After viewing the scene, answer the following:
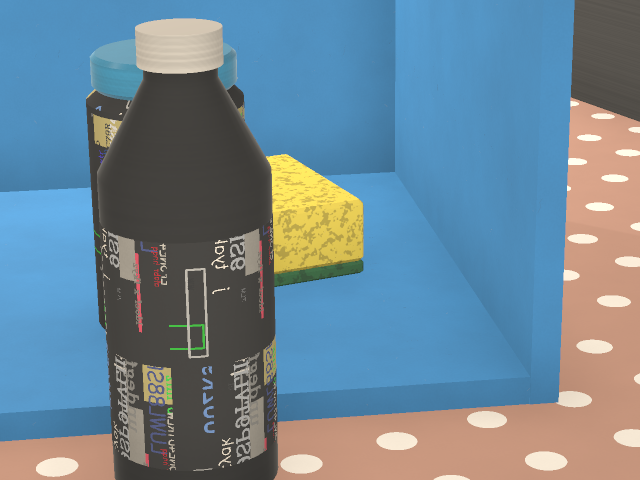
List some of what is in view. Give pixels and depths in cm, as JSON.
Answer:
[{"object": "bottle", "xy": [188, 271], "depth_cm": 54.5}]

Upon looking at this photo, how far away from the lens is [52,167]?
0.90 metres

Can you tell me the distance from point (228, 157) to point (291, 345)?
0.527 ft

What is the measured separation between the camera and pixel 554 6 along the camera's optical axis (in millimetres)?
602

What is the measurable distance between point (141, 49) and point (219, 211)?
6.1 centimetres

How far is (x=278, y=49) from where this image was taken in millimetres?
900

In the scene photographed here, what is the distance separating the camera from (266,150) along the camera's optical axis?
0.92m

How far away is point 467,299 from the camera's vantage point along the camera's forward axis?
0.73 m

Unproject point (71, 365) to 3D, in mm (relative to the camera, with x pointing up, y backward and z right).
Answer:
(-52, -668, -104)

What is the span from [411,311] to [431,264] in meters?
0.06

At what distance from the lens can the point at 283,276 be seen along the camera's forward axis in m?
0.75

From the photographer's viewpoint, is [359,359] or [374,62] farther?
[374,62]

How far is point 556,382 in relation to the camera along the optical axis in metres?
0.65

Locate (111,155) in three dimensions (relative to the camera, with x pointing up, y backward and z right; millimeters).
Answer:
(29, -553, -72)

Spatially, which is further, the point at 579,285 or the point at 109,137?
the point at 579,285

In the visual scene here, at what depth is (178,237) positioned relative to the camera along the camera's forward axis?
541mm

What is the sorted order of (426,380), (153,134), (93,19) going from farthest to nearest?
(93,19), (426,380), (153,134)

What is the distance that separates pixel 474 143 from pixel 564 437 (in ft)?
0.53
